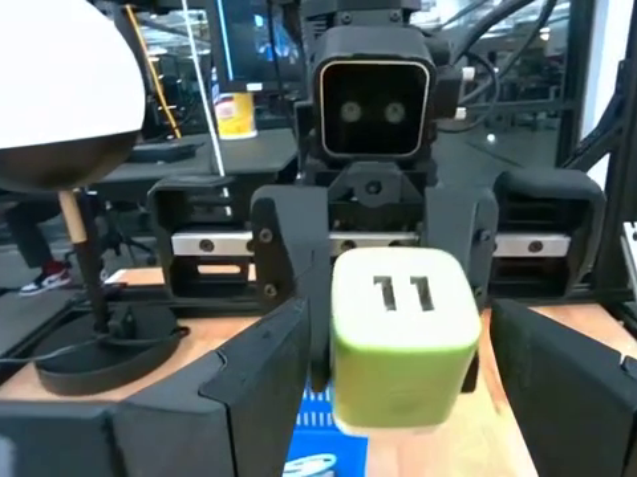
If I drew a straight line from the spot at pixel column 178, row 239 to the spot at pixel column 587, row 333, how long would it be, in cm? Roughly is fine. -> ~49 centimetres
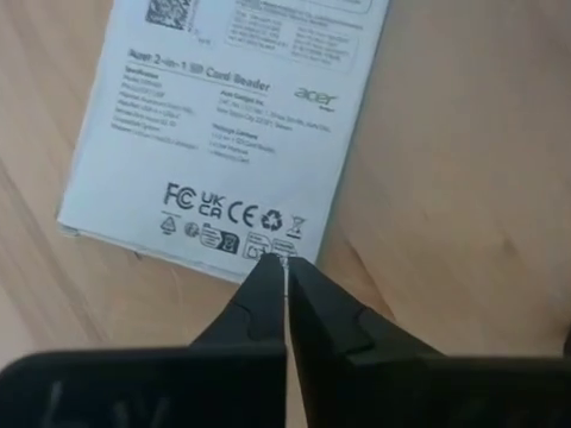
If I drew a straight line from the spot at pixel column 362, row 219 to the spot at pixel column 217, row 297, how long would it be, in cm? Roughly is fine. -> ~6 centimetres
